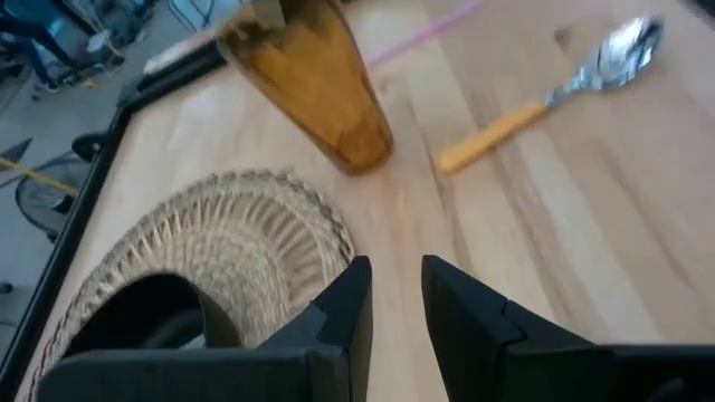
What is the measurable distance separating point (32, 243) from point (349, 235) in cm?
290.2

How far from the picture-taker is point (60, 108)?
11.972 feet

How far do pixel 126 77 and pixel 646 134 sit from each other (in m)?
4.042

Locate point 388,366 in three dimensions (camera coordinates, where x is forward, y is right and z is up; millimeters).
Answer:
(240, 19, -108)

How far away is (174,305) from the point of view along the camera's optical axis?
31.6 centimetres

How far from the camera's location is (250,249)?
0.346m

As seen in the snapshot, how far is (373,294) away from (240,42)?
0.199 meters

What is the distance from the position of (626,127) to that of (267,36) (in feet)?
0.847

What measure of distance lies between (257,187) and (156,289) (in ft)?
0.458

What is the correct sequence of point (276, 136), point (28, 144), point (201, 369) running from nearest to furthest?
point (201, 369), point (276, 136), point (28, 144)

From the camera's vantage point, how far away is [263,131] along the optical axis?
1.473 ft

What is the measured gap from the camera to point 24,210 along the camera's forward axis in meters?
1.518

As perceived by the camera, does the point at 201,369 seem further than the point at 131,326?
No

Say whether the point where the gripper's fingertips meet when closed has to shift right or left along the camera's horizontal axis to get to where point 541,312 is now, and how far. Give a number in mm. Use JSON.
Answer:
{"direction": "right", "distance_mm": 100}

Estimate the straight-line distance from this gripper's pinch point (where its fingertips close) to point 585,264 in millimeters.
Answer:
173

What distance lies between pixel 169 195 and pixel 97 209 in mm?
153

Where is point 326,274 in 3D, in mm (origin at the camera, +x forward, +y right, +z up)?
(295, -27, -56)

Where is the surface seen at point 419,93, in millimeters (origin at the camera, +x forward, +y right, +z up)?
(366, 60, 113)

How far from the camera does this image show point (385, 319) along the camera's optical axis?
0.847 ft

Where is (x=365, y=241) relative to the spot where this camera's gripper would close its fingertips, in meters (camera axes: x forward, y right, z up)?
(0.190, -0.006, -0.011)

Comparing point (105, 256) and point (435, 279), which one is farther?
point (105, 256)

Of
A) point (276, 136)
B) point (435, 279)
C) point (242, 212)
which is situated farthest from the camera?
point (276, 136)

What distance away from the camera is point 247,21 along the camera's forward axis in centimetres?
25.3

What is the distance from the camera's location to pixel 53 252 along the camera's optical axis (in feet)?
1.582

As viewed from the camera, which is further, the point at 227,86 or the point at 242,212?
the point at 227,86

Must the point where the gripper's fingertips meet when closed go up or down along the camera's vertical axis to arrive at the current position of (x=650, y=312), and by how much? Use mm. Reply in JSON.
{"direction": "down", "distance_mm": 40}

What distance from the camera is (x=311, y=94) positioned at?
0.258m
